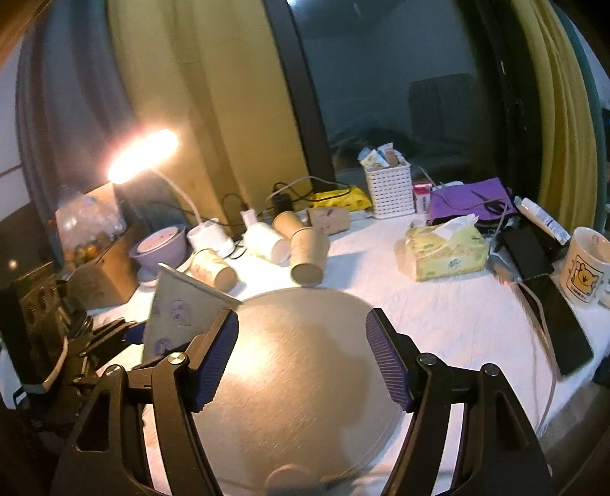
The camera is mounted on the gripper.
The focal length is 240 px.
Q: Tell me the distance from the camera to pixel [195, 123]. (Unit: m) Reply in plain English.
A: The estimated depth of pixel [195, 123] from the camera is 0.427 m.
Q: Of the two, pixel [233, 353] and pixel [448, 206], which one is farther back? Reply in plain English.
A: Comparing how far pixel [233, 353] and pixel [448, 206] are from the camera, the farther is pixel [448, 206].
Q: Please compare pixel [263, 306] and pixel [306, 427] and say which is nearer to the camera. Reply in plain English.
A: Between pixel [263, 306] and pixel [306, 427], the one more in the foreground is pixel [306, 427].
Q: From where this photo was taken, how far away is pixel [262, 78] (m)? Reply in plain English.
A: Along the camera's viewing axis, pixel [262, 78] is 0.402 m out.
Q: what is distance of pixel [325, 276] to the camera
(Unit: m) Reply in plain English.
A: The distance from the camera to pixel [325, 276] comes out to 0.384 m.
